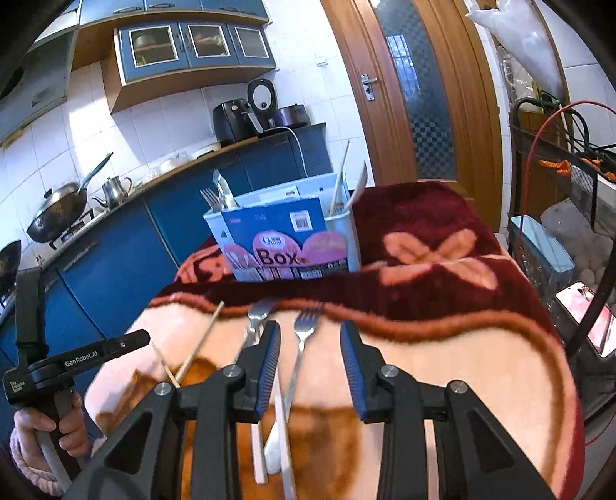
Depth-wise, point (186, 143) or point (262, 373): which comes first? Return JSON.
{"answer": "point (262, 373)"}
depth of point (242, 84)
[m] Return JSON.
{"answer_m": 1.327}
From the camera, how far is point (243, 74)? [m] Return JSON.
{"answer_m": 1.149}
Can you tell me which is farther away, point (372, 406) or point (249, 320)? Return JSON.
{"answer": "point (249, 320)"}
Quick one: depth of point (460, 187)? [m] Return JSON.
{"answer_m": 1.163}
